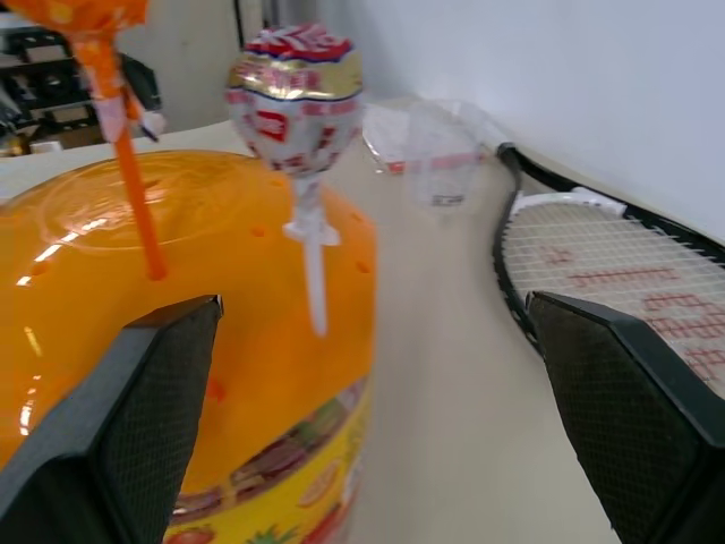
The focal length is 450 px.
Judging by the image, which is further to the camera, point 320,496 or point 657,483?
point 320,496

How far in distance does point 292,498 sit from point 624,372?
132 mm

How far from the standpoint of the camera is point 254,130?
0.116m

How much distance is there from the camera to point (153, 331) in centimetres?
7.4

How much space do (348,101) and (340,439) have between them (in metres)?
0.115

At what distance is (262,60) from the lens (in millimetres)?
111

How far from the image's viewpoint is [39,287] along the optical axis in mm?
124

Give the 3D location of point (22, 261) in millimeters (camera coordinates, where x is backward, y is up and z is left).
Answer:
(-133, 3, 99)

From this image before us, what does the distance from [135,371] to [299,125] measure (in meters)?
0.071

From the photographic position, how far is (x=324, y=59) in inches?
4.37

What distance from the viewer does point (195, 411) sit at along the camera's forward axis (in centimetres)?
8.5

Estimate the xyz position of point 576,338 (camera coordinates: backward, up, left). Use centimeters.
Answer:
(-8.4, -1.3, -4.2)

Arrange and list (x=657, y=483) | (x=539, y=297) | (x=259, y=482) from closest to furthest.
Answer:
1. (x=657, y=483)
2. (x=539, y=297)
3. (x=259, y=482)

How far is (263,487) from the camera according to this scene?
0.147 metres

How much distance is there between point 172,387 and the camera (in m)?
0.075

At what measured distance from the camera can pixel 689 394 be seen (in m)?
0.062

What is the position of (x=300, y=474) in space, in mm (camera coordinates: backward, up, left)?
(-155, -71, 18)

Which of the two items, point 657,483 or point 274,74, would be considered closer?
point 657,483

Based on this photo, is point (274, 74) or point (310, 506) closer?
point (274, 74)

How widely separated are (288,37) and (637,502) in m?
0.120

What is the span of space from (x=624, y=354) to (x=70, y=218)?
15.4 centimetres

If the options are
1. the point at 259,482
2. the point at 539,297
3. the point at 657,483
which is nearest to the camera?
the point at 657,483

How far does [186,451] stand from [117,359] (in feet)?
0.076
